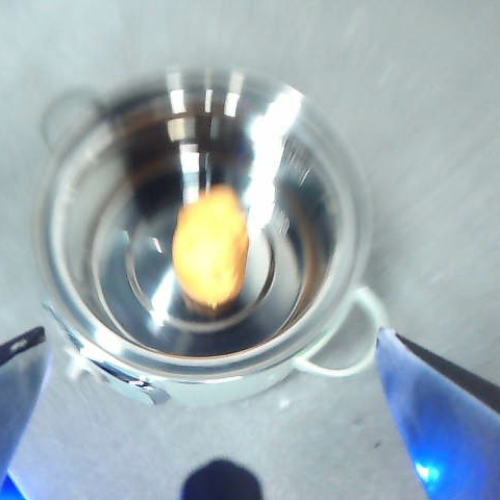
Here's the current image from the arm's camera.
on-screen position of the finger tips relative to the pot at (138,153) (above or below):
Below
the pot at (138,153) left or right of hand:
Left
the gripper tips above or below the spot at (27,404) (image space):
Above
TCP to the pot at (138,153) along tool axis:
27.8cm
